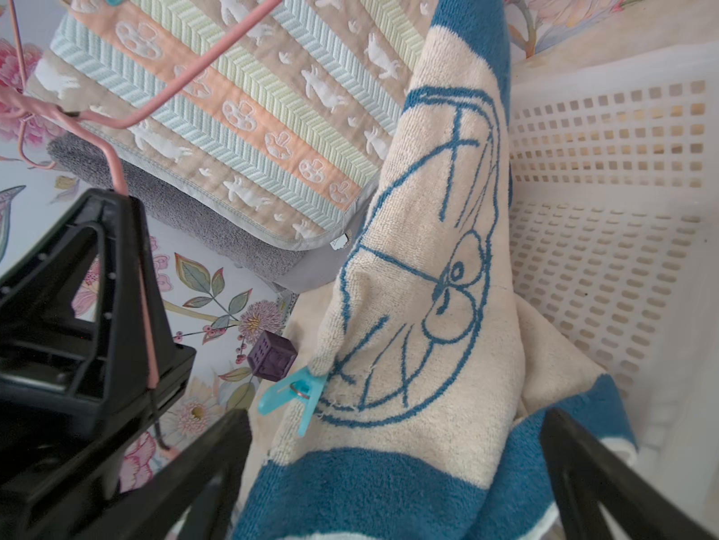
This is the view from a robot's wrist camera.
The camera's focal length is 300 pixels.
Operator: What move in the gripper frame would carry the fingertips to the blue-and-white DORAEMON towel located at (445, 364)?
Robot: 3.5cm right, 7.3cm down, 10.2cm forward
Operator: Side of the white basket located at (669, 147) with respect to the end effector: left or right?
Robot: right
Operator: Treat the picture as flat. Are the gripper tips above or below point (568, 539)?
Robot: above
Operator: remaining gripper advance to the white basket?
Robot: 16.7cm
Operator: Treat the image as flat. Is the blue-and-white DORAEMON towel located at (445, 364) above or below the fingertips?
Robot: above
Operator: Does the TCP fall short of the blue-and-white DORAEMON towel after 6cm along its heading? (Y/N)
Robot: Y
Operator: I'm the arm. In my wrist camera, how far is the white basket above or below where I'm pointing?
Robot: 5.8cm up
